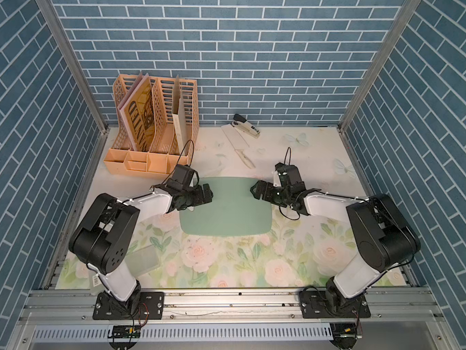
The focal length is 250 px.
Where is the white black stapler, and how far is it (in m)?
(238, 122), 1.211 m
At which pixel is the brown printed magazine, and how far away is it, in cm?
(136, 109), 95.3 cm
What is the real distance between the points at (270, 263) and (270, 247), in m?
0.048
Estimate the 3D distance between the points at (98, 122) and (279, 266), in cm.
100.8
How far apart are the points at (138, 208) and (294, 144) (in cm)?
84.9
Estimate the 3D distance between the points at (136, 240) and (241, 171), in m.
0.503
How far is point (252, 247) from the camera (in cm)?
86.6
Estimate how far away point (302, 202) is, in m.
0.703
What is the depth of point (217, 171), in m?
1.071
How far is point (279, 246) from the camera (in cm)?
87.1
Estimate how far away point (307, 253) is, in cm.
85.7
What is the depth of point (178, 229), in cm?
90.6
